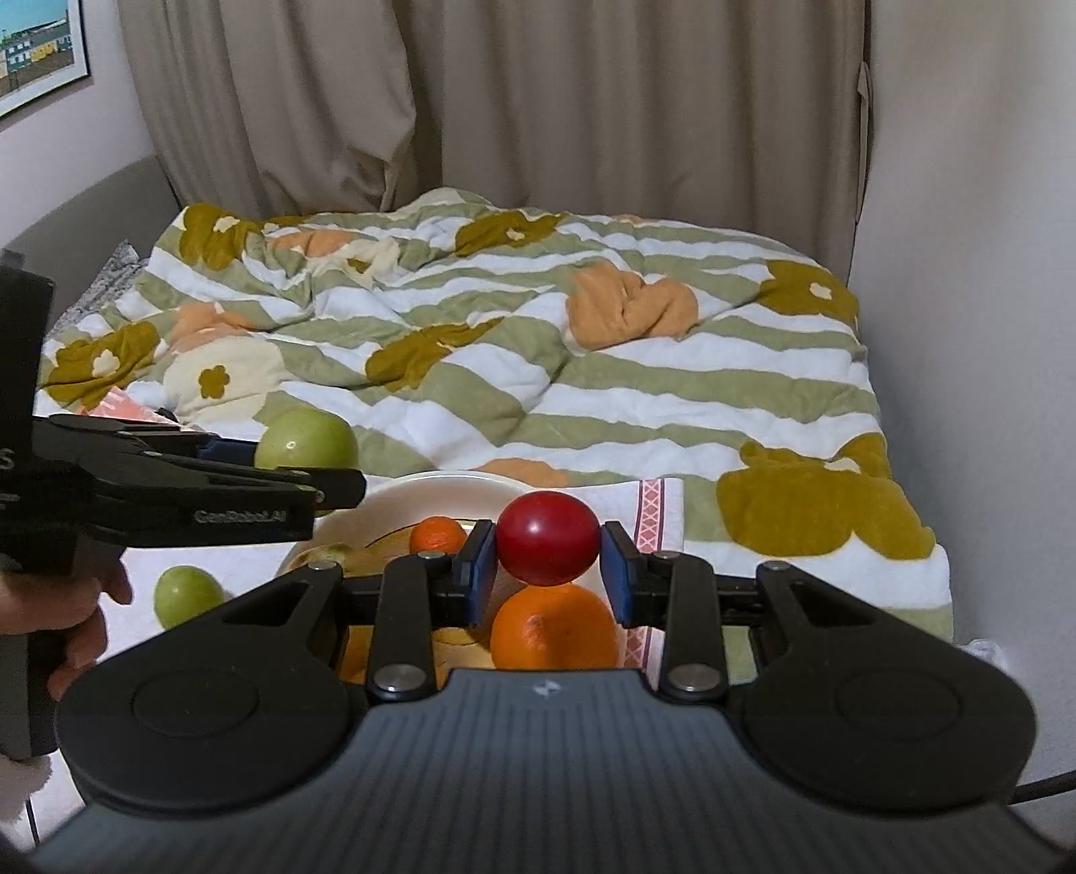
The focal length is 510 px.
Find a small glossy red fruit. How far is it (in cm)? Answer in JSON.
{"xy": [549, 538], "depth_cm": 13.3}
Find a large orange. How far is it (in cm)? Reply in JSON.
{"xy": [555, 626], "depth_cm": 20.1}
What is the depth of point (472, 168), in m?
1.240
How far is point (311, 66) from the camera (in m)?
0.990
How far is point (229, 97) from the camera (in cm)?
106.9
